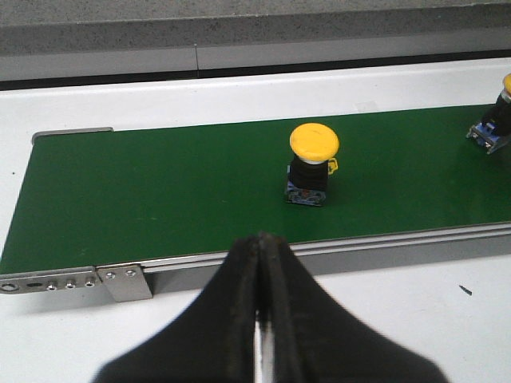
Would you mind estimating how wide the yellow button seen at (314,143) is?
Somewhere near 3.8 cm.
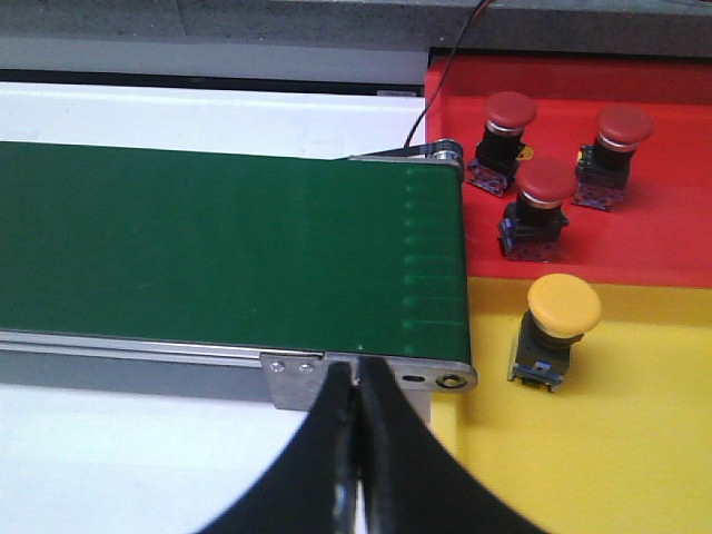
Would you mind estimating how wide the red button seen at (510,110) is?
Somewhere near 3.6 cm.
